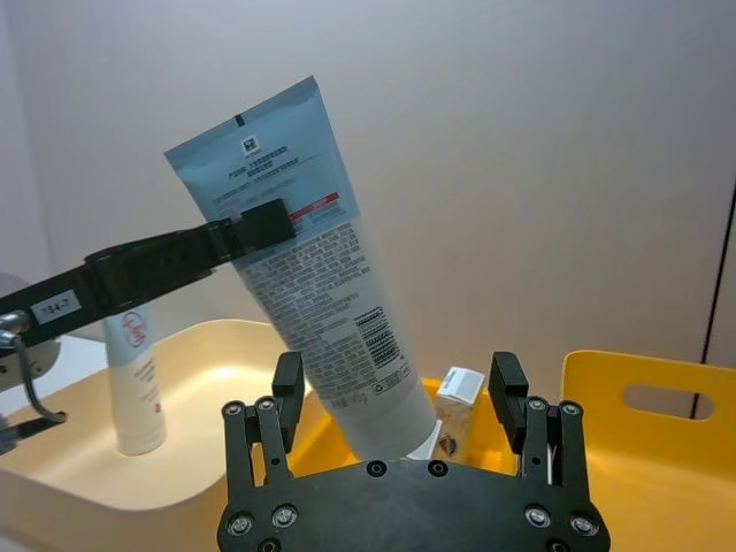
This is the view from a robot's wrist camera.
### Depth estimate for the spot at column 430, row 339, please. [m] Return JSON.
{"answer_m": 0.571}

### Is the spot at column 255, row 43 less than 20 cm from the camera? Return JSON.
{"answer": false}

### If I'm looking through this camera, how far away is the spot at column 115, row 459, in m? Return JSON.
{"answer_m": 0.481}

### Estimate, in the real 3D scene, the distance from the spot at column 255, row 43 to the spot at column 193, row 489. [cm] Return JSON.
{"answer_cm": 51.1}

